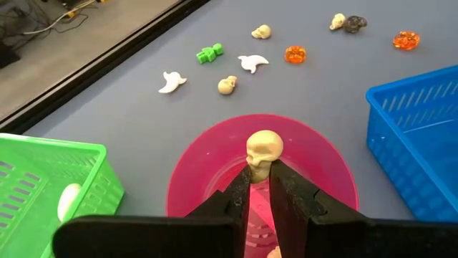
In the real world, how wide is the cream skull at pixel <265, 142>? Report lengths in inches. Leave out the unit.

0.6

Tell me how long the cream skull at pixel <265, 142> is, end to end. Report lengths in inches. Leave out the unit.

0.8

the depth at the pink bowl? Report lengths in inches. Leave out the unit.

7.4

